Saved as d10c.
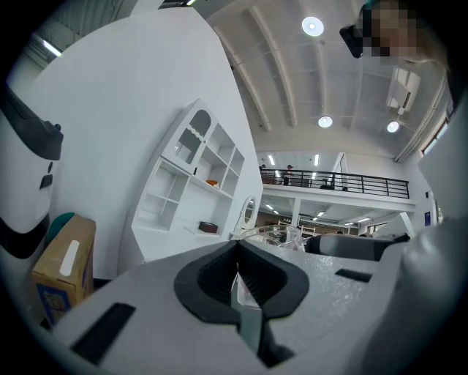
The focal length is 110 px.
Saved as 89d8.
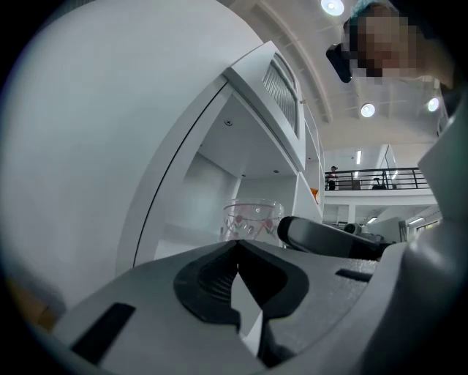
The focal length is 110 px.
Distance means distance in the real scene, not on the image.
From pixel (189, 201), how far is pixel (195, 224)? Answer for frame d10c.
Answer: My estimate is 30 centimeters.
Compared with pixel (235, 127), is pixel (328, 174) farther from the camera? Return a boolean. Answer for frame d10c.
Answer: True
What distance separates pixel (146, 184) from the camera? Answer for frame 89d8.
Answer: Close to 7 centimeters.
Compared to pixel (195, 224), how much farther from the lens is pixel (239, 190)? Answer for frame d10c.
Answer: 77 centimeters behind.
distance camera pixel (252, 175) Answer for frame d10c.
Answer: 238 centimeters, roughly.
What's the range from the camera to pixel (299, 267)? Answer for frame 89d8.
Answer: 5 centimeters or so.
